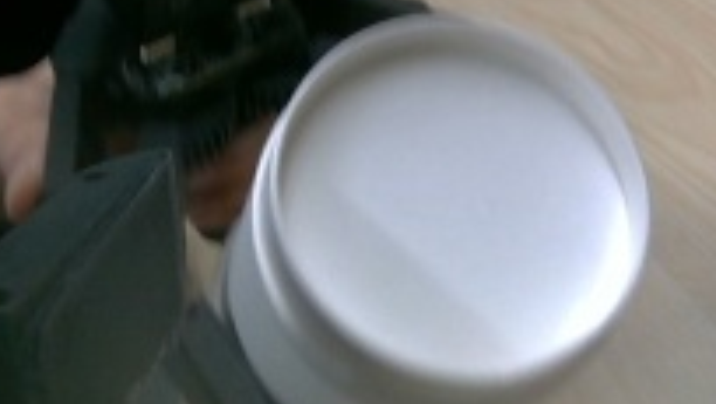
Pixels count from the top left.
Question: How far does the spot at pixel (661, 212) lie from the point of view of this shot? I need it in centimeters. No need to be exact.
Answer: approximately 29 centimeters

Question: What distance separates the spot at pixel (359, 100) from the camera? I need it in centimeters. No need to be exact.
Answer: approximately 12 centimeters

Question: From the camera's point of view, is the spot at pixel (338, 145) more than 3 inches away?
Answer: yep

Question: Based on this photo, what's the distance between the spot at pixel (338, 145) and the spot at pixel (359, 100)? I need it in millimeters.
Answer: approximately 8 millimeters

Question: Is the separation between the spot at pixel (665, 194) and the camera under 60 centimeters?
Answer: yep

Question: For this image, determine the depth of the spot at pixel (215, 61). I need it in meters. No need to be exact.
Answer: approximately 0.19 meters

